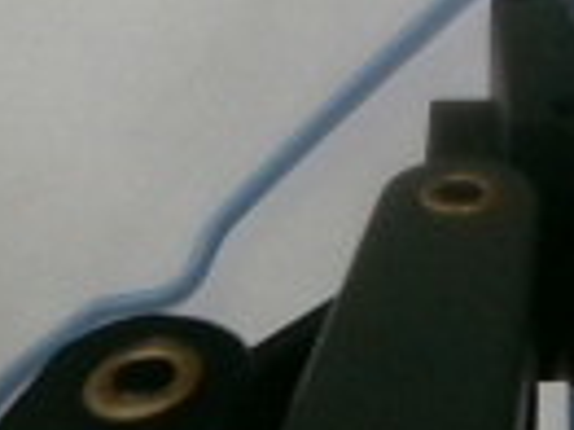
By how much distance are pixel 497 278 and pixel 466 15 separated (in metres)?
0.217

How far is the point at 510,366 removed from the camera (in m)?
0.062

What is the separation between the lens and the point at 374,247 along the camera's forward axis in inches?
2.95

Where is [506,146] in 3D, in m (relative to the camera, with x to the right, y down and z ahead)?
(0.021, -0.006, 0.088)

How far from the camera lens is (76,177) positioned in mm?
293

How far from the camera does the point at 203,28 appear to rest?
299mm

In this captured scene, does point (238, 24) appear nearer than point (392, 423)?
No

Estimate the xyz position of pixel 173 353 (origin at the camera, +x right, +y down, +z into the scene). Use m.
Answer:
(-0.007, 0.009, 0.071)

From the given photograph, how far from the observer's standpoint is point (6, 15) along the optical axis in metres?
0.322

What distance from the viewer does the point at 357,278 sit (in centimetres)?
7.2

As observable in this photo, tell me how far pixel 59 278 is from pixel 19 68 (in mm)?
71

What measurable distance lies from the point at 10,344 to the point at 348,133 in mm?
105

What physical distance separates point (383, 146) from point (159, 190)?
0.064 m

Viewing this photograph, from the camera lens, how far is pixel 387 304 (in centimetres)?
6.9

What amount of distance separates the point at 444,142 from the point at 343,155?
0.571ft

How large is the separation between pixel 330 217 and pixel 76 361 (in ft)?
0.643

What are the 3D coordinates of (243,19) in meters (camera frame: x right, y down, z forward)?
(-0.012, -0.059, 0.296)

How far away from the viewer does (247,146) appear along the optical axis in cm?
28.0

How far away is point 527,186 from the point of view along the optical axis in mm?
80
